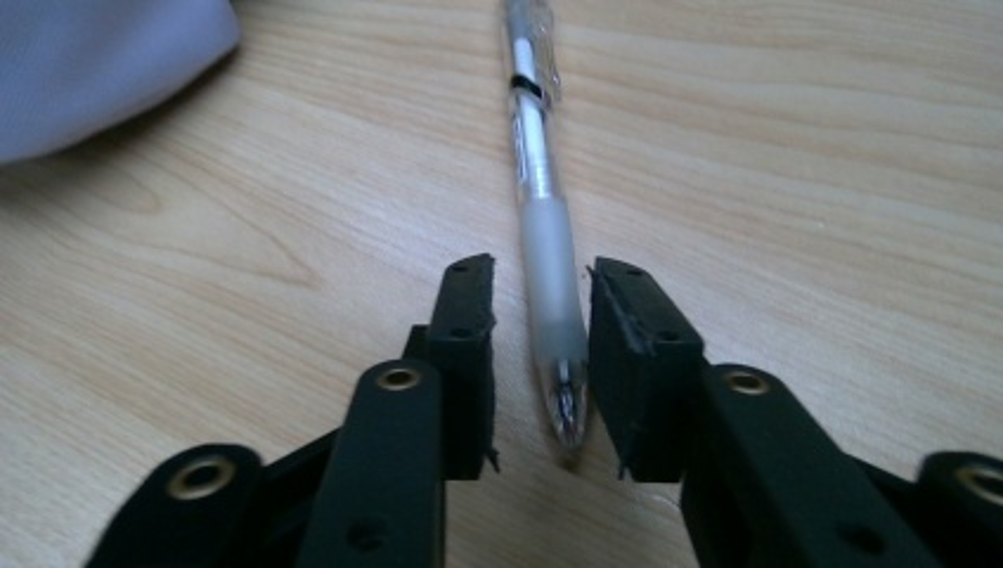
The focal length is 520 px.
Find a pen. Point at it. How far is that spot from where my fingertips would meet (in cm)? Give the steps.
Where the fingertips would meet: pixel (541, 313), depth ≈ 11.2 cm
Pen: pixel (559, 339), depth ≈ 10.6 cm
Ahead = object depth − fingertip depth = 10.6 − 11.2 = -0.6 cm
Right of the fingertips ≈ 0.3 cm
Down from the fingertips ≈ 0.5 cm
Straight-line distance = √(ahead² + right² + down²) = √((-0.6)² + 0.3² + 0.5²) = 0.8 cm
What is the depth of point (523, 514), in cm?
9.9
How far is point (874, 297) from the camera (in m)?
0.12
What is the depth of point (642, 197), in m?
0.13
